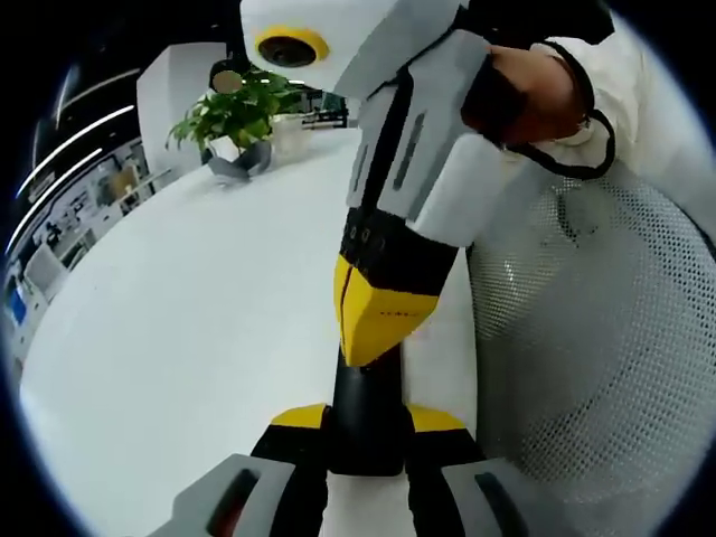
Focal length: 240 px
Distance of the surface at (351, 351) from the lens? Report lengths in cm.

9.5 centimetres

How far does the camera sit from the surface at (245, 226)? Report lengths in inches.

11.6 inches

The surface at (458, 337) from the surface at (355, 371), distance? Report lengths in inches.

3.3 inches

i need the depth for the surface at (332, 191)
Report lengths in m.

0.367 metres

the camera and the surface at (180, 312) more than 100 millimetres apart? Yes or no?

yes

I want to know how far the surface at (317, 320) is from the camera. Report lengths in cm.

17.7 centimetres

